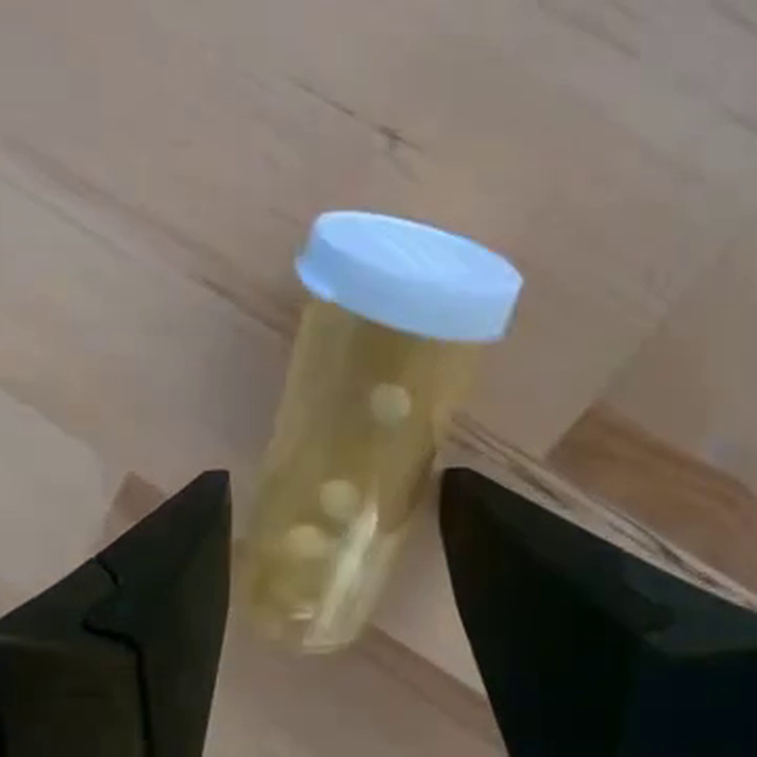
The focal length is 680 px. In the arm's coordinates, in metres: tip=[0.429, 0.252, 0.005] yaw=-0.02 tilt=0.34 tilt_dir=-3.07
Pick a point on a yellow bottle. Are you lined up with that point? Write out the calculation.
Yellow bottle: at (373, 430)
Spot straight below the gripper: (348, 495)
Error right in the picture ≈ 0.005 m
Error up in the picture ≈ 0.016 m
Picture right, in the arm's axes = (cos(yaw), sin(yaw)) = (cos(-0.02), sin(-0.02)) = (1.000, -0.020)
Picture up, in the arm's axes = (-sin(yaw), cos(yaw)) = (0.020, 1.000)
Move = error right × picture right + error up × picture up = 0.005 × (1.000, -0.020) + 0.016 × (0.020, 1.000) = (0.005, 0.016) m
New position = tip + move = (0.429, 0.252) + (0.005, 0.016) = (0.434, 0.268) m
Distance to move = √(0.005² + 0.016²) = 0.017 m
Lined up (within 0.02 m)? 0.017 < 0.02, so yes
